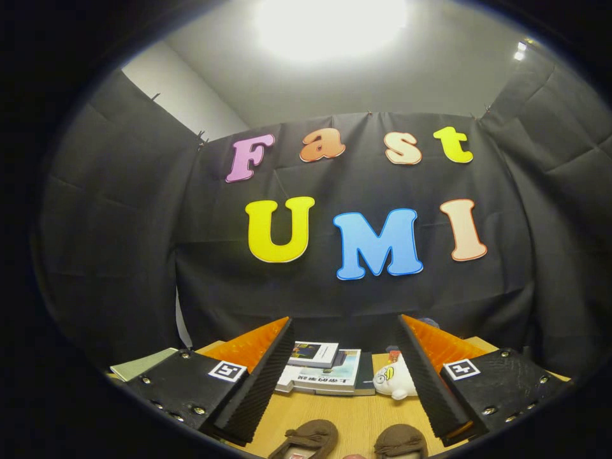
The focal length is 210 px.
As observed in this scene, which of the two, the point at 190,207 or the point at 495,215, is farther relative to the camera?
the point at 190,207

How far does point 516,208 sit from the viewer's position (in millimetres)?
577

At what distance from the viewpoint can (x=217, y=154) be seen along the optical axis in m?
1.176

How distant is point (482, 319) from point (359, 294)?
21.65 inches

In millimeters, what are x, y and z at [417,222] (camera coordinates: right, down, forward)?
(452, -35, 766)

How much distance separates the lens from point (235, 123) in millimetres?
1867

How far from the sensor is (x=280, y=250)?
2.980ft

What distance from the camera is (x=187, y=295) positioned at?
0.965 m

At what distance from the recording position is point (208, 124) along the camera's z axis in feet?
4.854

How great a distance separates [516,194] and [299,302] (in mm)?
1162

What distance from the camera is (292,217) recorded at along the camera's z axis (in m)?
0.934

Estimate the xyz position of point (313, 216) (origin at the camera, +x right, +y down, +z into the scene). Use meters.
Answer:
(0.033, -0.065, 0.911)

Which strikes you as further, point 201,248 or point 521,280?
point 201,248

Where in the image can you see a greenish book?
(144, 364)

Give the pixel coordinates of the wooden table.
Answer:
(348, 418)

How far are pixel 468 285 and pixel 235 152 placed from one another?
1.433 m

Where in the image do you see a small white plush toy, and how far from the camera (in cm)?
(393, 378), 33.5 cm

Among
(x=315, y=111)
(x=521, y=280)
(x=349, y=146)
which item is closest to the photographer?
(x=521, y=280)

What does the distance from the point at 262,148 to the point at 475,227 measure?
1.174 m

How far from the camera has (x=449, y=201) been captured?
737mm
